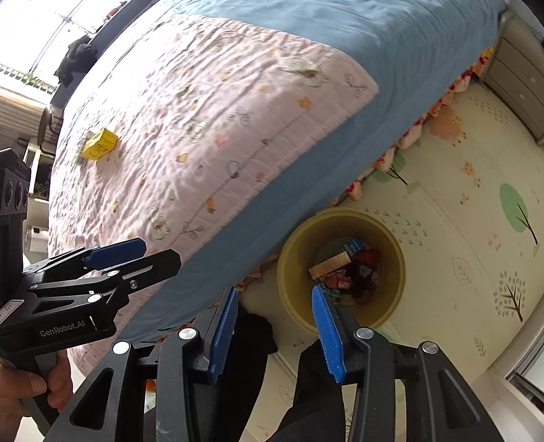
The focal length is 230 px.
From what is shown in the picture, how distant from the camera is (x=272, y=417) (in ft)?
2.178

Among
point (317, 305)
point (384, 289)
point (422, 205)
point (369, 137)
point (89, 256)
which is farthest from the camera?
point (422, 205)

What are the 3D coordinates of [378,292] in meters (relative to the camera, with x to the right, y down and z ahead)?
(0.314, 0.206, 0.589)

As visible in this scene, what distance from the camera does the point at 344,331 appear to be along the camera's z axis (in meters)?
0.080

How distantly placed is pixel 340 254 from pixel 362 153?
0.312m

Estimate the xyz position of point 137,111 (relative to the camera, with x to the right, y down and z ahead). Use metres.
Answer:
(-0.313, -0.261, 0.419)

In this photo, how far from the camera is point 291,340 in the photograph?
715mm

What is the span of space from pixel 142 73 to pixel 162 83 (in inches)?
7.68

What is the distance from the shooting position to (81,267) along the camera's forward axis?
0.447ft

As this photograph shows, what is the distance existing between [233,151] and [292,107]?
0.324 ft

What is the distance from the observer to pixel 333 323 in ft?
0.279

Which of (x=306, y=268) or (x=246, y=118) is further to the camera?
(x=306, y=268)

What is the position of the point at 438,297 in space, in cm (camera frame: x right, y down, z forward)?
(54.1, 23.9, 55.8)

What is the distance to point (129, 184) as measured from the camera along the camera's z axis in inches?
14.55

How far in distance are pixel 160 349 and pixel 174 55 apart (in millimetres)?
614

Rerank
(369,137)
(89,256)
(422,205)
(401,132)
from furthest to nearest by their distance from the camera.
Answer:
(422,205) → (401,132) → (369,137) → (89,256)

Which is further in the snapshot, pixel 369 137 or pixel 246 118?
pixel 369 137

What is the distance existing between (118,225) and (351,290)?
645 millimetres

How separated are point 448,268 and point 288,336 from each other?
60.1 cm

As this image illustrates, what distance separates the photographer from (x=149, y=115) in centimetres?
38.8

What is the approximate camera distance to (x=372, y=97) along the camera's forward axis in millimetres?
277

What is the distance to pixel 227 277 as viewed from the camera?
524mm
